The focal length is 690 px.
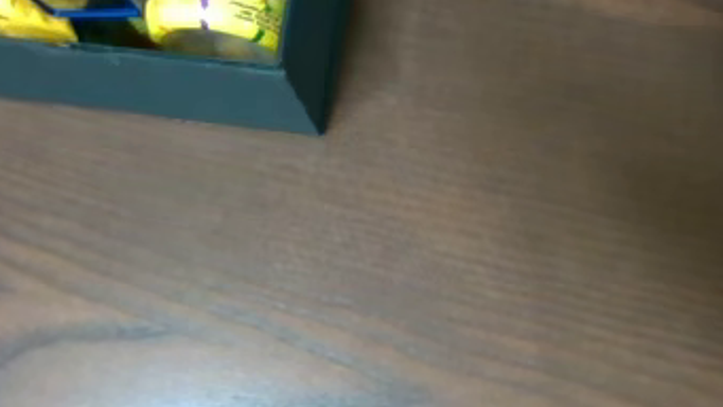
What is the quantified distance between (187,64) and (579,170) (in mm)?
165

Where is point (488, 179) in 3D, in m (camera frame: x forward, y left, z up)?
(0.296, -0.055, 0.010)

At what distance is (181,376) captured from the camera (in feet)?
0.960

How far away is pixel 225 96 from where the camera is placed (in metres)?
0.269

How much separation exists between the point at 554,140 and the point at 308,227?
112mm

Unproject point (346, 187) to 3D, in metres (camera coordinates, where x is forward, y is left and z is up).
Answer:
(0.302, 0.006, 0.006)

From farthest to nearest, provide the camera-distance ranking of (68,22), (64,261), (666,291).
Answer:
1. (64,261)
2. (666,291)
3. (68,22)

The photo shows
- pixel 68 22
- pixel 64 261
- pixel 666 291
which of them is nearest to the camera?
pixel 68 22

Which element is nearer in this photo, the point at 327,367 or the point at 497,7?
the point at 327,367

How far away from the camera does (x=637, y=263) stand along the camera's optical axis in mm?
283

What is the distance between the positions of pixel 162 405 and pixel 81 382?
0.038 m

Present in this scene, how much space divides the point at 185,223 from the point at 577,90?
0.593 feet

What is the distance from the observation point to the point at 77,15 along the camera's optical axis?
0.834ft

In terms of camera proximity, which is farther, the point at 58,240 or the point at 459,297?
the point at 58,240

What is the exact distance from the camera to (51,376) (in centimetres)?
29.8

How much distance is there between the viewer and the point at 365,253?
0.968 feet

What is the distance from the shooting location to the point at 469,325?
285 mm

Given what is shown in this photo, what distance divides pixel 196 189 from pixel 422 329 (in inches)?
4.61

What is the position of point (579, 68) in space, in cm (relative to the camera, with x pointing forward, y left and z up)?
(30.1, -9.6, 5.8)

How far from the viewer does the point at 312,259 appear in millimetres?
297

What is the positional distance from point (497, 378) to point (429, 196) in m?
0.082

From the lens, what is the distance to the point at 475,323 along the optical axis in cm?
28.5

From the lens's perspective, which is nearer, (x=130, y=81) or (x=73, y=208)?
(x=130, y=81)
